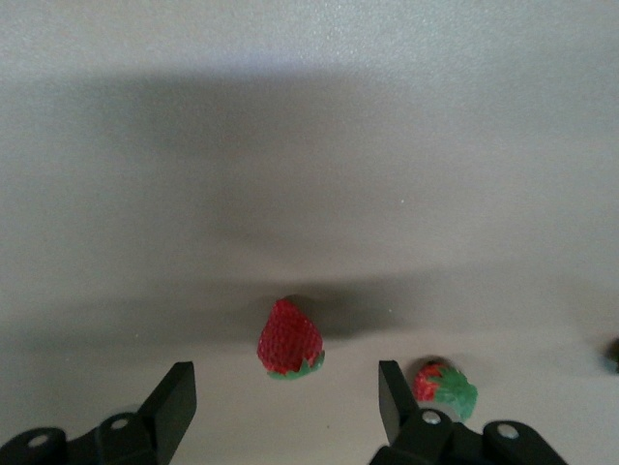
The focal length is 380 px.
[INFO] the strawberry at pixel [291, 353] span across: 0.03 meters
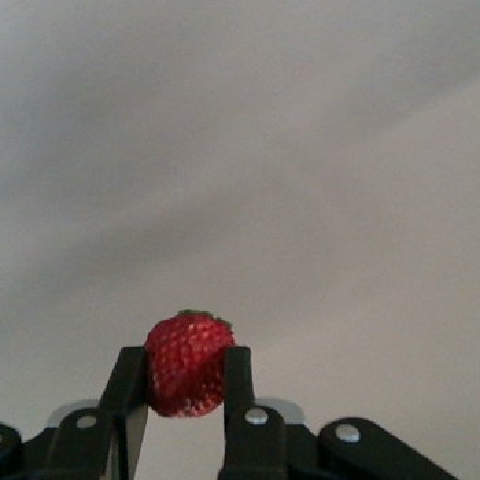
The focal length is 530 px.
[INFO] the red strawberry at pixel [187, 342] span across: 0.02 meters
